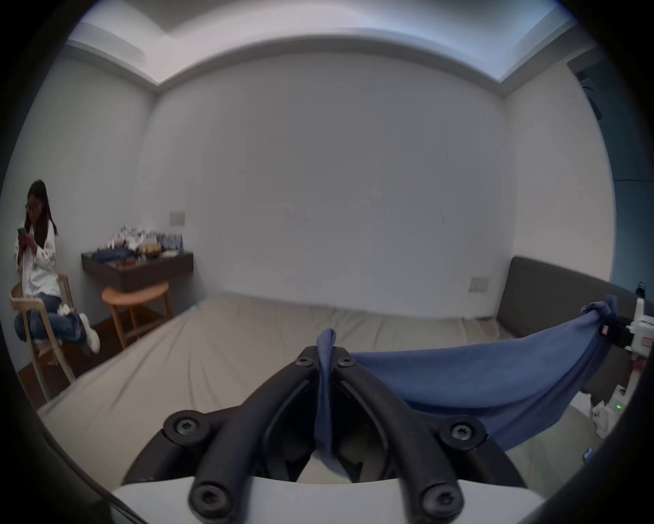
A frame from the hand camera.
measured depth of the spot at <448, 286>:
1073 millimetres
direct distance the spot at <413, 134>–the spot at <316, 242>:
894 millimetres
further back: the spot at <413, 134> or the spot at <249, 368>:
the spot at <413, 134>
